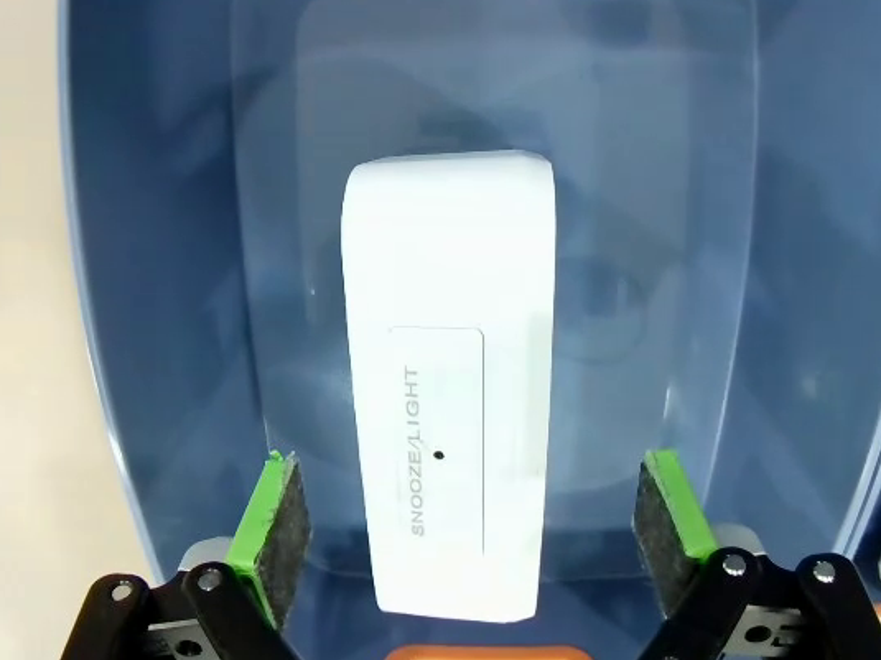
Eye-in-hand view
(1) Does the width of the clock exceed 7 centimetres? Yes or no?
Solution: no
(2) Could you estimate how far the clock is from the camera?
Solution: 13.3 centimetres
